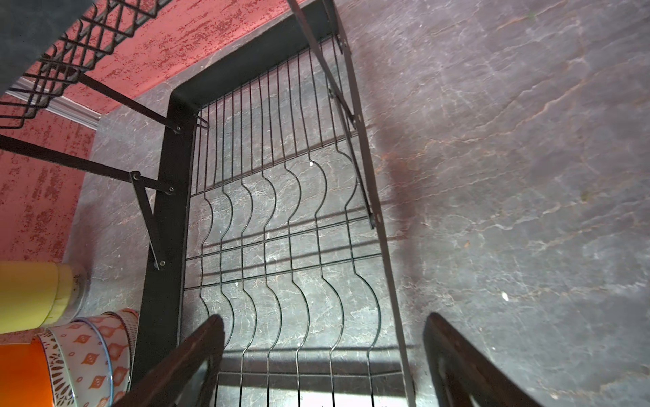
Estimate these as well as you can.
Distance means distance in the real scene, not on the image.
| direct distance pixel (x=418, y=270)–pixel (x=113, y=265) | 0.546 m |
| sensor-to-pixel (x=61, y=251) distance | 0.580 m |
| more distant of pixel (x=113, y=265) / pixel (x=358, y=267) | Pixel (x=113, y=265) |
